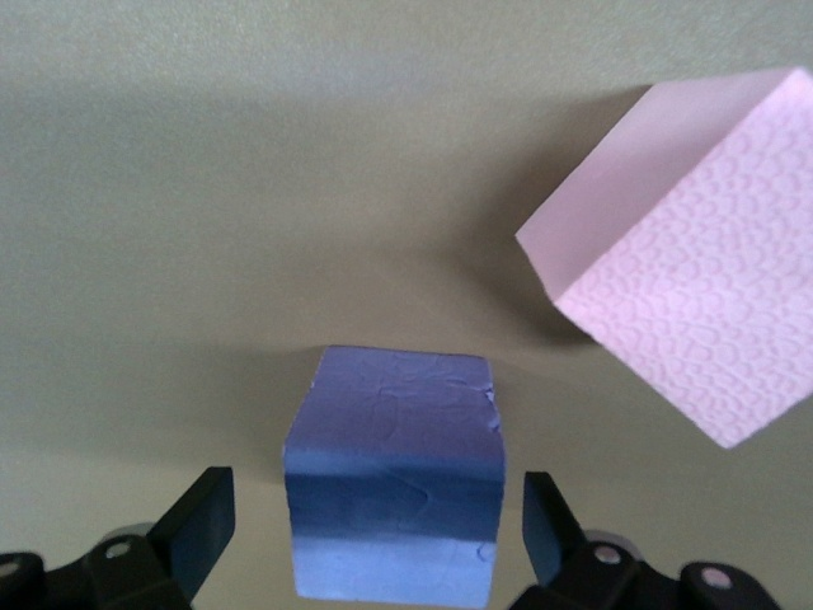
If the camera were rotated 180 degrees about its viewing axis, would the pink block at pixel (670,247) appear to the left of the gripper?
yes

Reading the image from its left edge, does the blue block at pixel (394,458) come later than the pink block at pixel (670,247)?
no

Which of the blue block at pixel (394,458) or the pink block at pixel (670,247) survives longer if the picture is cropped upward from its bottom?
the pink block

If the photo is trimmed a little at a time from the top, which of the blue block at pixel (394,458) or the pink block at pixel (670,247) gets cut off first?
the pink block

